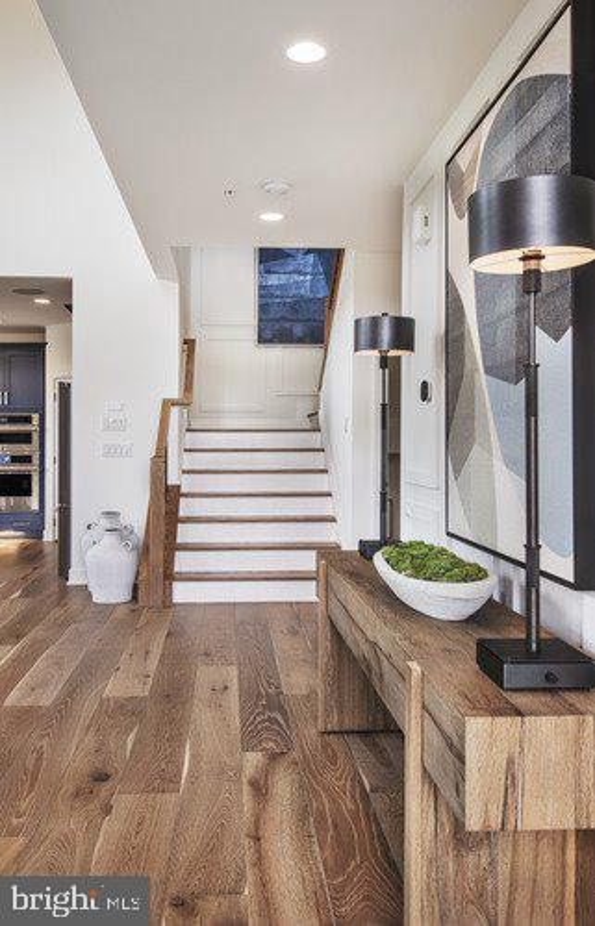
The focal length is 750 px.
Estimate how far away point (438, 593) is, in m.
1.991
